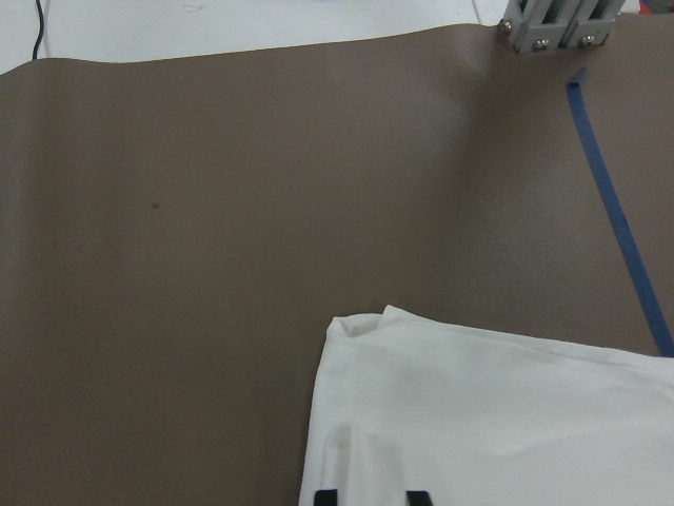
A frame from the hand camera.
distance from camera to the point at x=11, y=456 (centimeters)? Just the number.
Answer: 24.6
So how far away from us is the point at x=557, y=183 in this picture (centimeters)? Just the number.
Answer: 30.5
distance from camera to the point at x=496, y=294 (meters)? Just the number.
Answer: 0.278
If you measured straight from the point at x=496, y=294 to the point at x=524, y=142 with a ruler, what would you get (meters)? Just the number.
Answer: 0.107
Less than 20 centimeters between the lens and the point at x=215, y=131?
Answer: no
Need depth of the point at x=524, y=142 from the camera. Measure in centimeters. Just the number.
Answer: 31.6
